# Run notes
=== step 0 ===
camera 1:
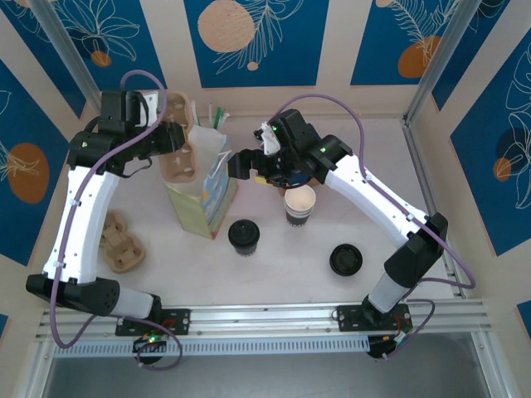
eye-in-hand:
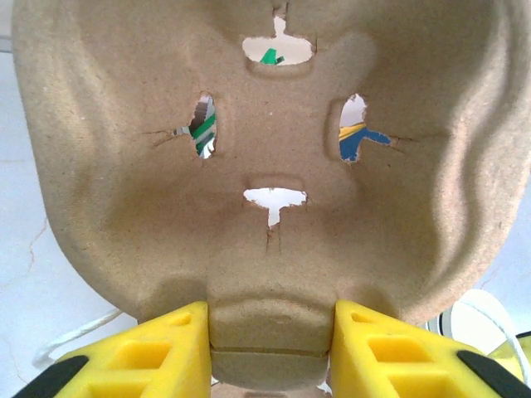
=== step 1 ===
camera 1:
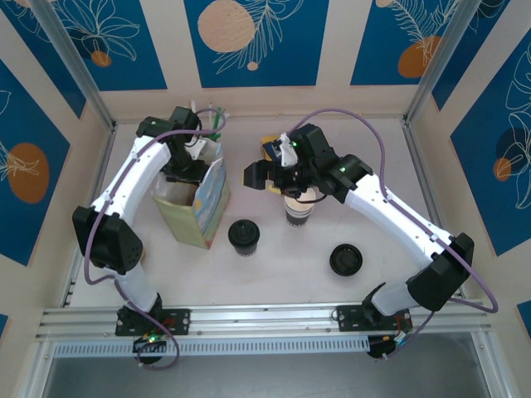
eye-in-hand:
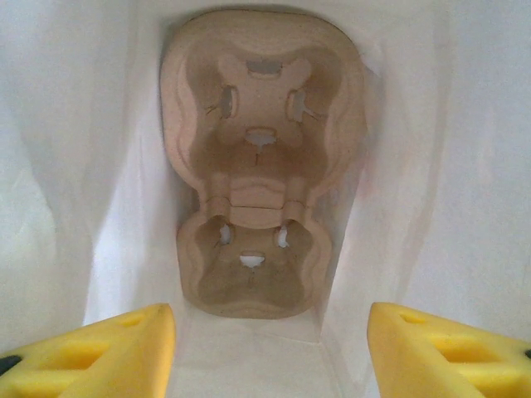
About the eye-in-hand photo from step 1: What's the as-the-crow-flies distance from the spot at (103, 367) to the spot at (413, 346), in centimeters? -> 6.1 centimetres
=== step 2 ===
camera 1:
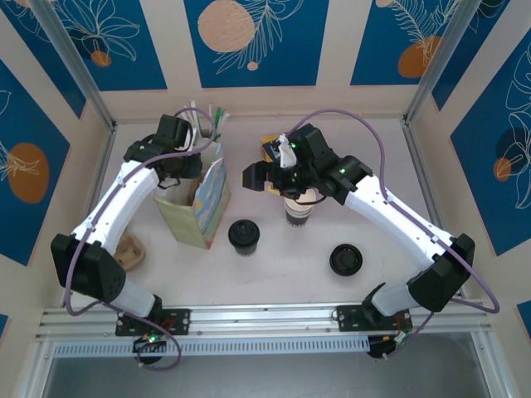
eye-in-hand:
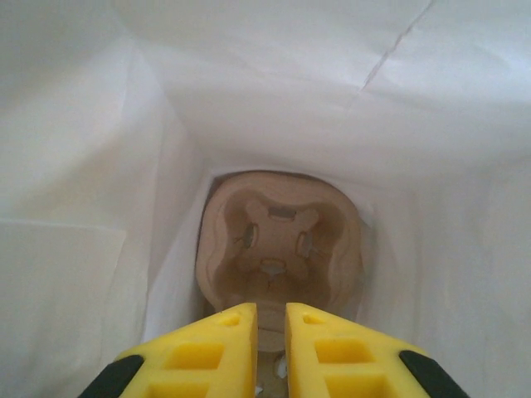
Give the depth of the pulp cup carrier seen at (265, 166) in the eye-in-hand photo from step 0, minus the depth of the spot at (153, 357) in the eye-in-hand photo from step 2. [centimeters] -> 3.8 centimetres
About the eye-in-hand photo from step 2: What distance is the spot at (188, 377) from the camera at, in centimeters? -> 5.9 centimetres
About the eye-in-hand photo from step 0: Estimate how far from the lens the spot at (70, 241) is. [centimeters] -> 7.9 centimetres
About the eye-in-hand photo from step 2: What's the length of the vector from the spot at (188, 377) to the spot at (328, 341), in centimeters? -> 3.0 centimetres
